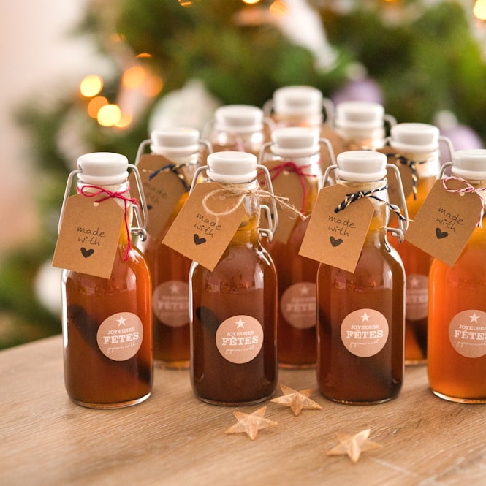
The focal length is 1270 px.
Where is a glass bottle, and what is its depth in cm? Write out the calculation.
Pixel: (107, 308)
Endpoints: (107, 154), (107, 406)
Apparent span = 406 - 154 = 252 px
Actual span ≈ 14.8 cm
Depth = focal length * actual span / apparent span = 1270 * 14.8 / 252 = 74.6 cm
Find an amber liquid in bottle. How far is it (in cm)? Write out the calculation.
Pixel: (225, 310)
Endpoints: (227, 404), (253, 183)
Apparent span = sqrt((253 - 227)^2 + (404 - 183)^2) = 223 px
Actual span ≈ 13.2 cm
Depth = focal length * actual span / apparent span = 1270 * 13.2 / 223 = 75.2 cm
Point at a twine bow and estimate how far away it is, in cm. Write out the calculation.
Pixel: (113, 196)
Endpoints: (98, 185), (131, 250)
Apparent span = sqrt((131 - 98)^2 + (250 - 185)^2) = 73 px
Actual span ≈ 4.2 cm
Depth = focal length * actual span / apparent span = 1270 * 4.2 / 73 = 73.1 cm
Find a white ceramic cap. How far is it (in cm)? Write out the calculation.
Pixel: (232, 166)
Endpoints: (207, 166), (255, 167)
Apparent span = sqrt((255 - 207)^2 + (167 - 166)^2) = 48 px
Actual span ≈ 2.8 cm
Depth = focal length * actual span / apparent span = 1270 * 2.8 / 48 = 74.1 cm
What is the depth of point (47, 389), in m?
0.791
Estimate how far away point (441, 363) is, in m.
0.769
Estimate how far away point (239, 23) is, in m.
1.078
